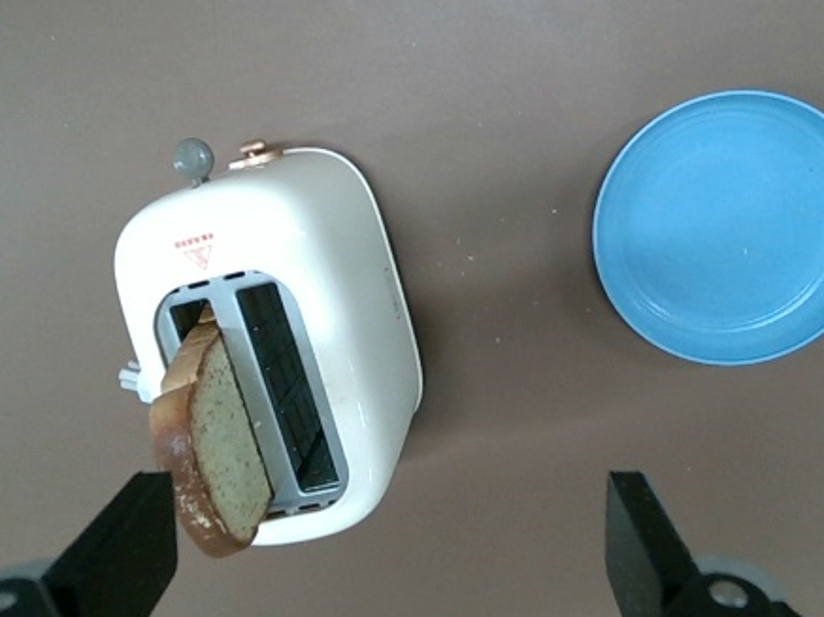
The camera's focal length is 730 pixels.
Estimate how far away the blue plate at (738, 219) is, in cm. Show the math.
Physical size ≈ 19.9 cm
Opposite edges: (737, 91), (737, 363)
Size in pixels = 363 - 91 = 272 px
Distance from the camera = focal length × physical size / size in pixels = 730 × 19.9 / 272 = 53.4 cm
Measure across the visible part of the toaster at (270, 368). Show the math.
Physical size ≈ 27.2 cm
Opposite edges: (256, 141), (281, 543)
Size in pixels = √((281 - 256)² + (543 - 141)²) = 403 px
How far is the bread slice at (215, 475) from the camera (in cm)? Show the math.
Physical size ≈ 10.5 cm
Opposite edges: (175, 356), (240, 548)
Size in pixels = √((240 - 175)² + (548 - 356)²) = 203 px
Distance from the camera = focal length × physical size / size in pixels = 730 × 10.5 / 203 = 37.8 cm
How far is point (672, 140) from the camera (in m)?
0.52
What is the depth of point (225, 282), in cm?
41.3
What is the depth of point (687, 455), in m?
0.57
